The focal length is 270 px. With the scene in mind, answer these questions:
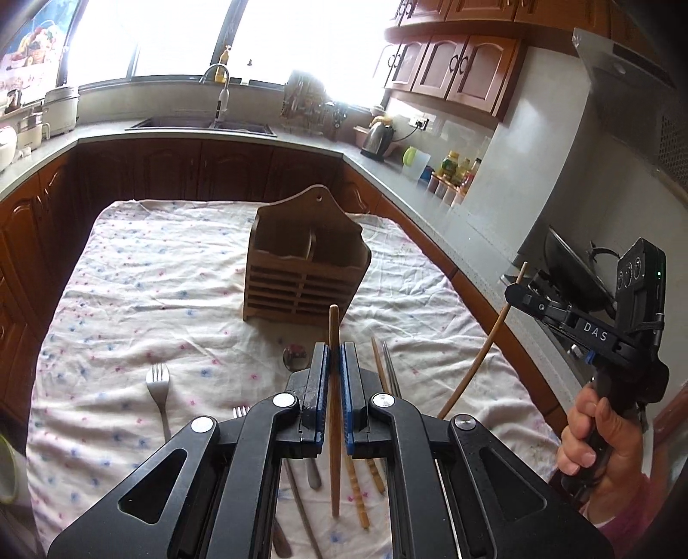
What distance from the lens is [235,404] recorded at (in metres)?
0.259

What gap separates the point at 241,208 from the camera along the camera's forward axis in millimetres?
565

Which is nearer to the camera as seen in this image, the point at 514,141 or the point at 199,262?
the point at 199,262

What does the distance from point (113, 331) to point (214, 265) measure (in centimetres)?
20.6

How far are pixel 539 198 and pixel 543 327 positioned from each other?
1.512 ft

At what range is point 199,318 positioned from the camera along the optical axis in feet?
1.082

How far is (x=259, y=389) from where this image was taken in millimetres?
285

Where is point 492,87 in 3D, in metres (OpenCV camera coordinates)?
(0.641, -0.776, 0.690)

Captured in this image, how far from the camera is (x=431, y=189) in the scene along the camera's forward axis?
1167 mm

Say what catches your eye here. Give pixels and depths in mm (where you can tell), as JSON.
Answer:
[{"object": "sink", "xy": [202, 125]}, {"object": "wooden utensil holder", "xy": [303, 265], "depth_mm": 310}, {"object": "spoon", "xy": [293, 355], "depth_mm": 321}, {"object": "wok", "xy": [572, 275]}, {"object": "wooden chopstick", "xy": [334, 327]}, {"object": "cloth-covered table", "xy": [172, 267], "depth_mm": 383}]

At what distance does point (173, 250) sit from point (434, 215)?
0.807 meters

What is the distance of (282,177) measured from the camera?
1.263 meters

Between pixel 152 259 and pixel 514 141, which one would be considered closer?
pixel 152 259

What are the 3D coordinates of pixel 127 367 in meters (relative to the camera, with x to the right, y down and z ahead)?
(-0.241, 0.100, 0.235)

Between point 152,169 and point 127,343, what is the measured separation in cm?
112.9

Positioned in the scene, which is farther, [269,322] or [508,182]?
[508,182]

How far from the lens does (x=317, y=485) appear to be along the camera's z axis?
0.214m

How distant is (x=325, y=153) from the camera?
4.056ft
